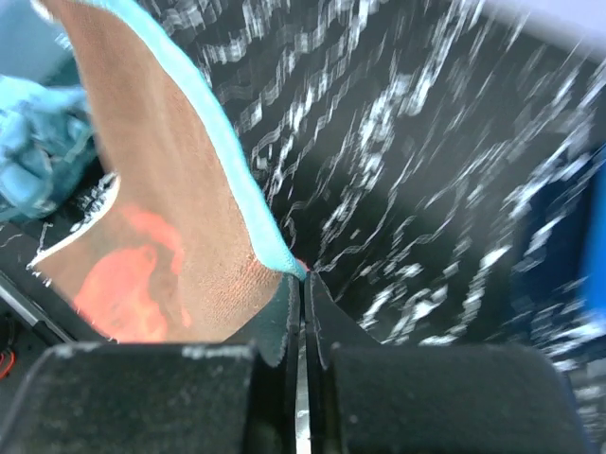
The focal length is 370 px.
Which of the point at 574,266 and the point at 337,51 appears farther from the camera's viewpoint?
the point at 337,51

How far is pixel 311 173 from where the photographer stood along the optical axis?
1.661ft

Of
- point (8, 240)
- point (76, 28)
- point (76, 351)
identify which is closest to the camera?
point (76, 351)

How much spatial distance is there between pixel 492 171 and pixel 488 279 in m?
0.143

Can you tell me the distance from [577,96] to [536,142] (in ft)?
0.304

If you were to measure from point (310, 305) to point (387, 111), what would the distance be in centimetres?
47.2

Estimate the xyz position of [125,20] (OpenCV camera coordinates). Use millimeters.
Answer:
(-94, -109, 190)

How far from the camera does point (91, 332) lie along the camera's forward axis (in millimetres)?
476

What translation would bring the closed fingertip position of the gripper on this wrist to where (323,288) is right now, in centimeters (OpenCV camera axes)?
(0.7, 0.0, -2.6)

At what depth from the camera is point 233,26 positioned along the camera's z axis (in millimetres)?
595

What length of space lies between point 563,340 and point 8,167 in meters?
0.705

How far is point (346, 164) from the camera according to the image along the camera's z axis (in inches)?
19.89

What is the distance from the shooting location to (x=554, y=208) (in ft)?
1.505

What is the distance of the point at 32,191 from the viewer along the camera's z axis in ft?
1.566

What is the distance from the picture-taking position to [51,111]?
47.7cm

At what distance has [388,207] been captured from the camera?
0.482 metres

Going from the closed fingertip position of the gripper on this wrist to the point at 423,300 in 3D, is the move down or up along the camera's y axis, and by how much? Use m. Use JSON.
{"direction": "down", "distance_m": 0.064}

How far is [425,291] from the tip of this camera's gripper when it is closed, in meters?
0.335

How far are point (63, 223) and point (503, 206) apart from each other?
59.9 cm

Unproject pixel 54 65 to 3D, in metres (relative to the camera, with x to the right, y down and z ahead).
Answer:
(-0.415, -0.272, 0.602)

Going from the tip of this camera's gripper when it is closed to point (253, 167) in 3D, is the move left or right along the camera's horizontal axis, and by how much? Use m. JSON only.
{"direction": "left", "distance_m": 0.073}

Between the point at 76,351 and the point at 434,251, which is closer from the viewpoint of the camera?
the point at 76,351

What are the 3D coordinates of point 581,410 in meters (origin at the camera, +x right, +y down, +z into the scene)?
(0.296, 0.193, 0.395)

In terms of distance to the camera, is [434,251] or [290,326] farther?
[434,251]

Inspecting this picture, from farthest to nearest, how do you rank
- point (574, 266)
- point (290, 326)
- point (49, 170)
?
point (49, 170), point (574, 266), point (290, 326)

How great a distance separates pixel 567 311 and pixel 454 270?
13.2 cm

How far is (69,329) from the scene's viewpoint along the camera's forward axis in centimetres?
48.0
